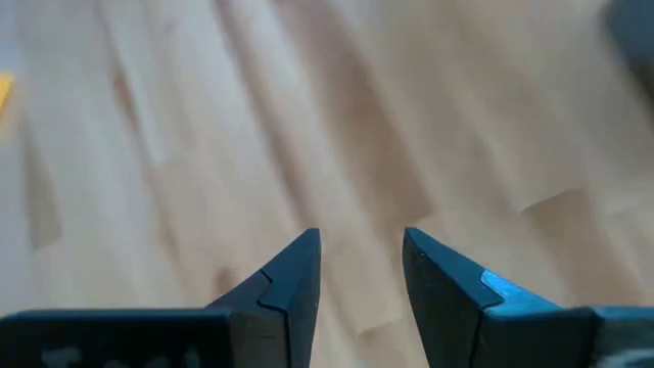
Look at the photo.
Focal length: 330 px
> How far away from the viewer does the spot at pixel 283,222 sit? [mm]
approx. 230 millimeters
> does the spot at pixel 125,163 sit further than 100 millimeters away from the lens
yes
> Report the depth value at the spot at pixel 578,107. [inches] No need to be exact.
approx. 8 inches
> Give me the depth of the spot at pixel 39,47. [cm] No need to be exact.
approx. 30 centimeters
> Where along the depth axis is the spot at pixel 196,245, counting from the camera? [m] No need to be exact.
approx. 0.24 meters
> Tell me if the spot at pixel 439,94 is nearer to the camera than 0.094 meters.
no
